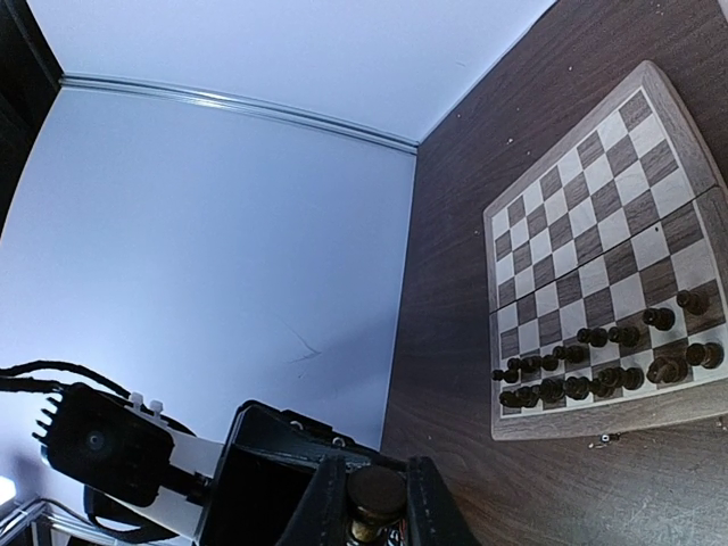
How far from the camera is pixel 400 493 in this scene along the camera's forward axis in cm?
7.7

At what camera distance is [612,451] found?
0.247 meters

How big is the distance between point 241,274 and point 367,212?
12.23 inches

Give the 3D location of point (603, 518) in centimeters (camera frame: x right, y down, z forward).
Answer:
(19.1, 20.2, 22.9)

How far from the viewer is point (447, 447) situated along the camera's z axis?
0.492 metres

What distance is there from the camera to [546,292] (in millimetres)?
344

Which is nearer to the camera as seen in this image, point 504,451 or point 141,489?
point 141,489

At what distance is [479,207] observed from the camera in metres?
0.550

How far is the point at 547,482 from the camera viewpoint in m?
0.304

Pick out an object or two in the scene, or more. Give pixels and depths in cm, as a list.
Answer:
- board [592, 228]: 29.7 cm

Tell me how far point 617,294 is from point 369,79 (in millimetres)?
636

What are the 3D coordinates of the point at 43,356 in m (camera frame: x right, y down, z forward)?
(-0.684, 0.182, 0.594)

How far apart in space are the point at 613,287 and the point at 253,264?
0.667m

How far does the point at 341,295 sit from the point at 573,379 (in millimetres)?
601

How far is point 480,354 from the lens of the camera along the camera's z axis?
474mm

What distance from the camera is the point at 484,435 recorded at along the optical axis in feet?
1.386

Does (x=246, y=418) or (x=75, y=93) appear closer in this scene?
(x=246, y=418)

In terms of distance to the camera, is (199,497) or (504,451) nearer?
(199,497)
